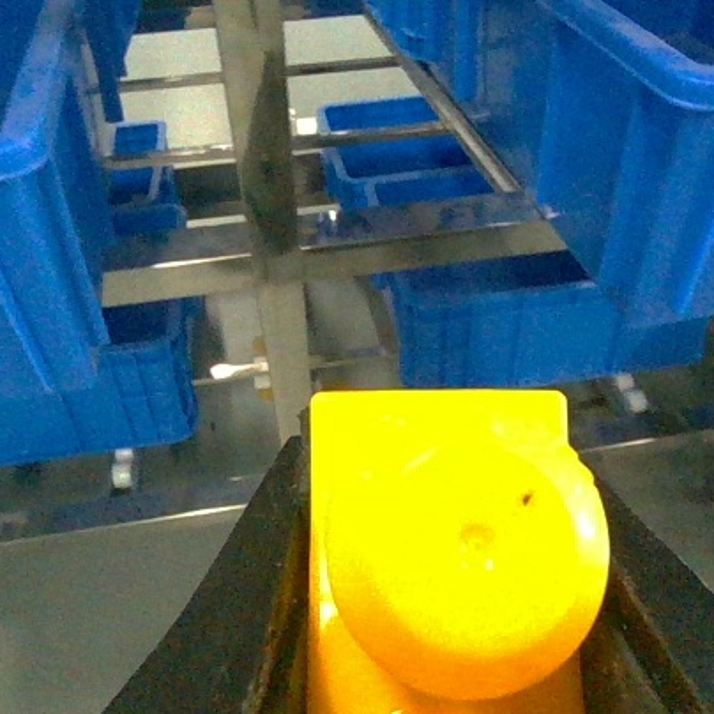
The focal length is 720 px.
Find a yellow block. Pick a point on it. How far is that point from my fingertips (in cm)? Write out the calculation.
Where the fingertips would meet: pixel (424, 465), depth ≈ 10.0 cm
Yellow block: pixel (456, 555), depth ≈ 6.8 cm
Ahead = object depth - fingertip depth = 6.8 - 10.0 = -3.2 cm
Right of the fingertips ≈ 0.0 cm
Down from the fingertips ≈ 0.1 cm
Straight-line distance = √(ahead² + right² + down²) = √((-3.2)² + 0.0² + 0.1²) = 3.2 cm
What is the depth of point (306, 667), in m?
0.076
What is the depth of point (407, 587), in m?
0.066
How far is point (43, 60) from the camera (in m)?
0.366
